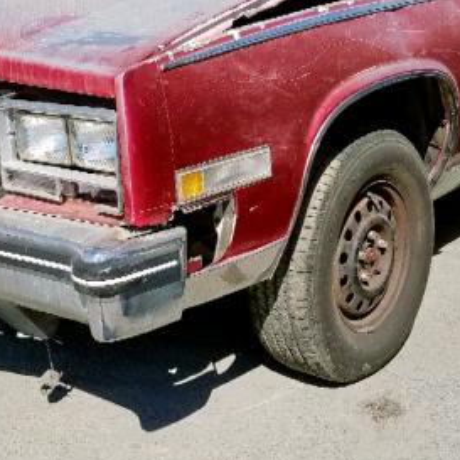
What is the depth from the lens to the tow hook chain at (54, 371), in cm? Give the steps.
Edge pixels: (42, 342), (63, 398)
Real size parallel to the image plane ~ 19.1 cm
Size in pixels = sqrt((63 - 42)**2 + (398 - 342)**2) = 60 px
Focal length ~ 900 px
Depth = focal length * real size / size in pixels = 900 * 19.1 / 60 = 286.5 cm
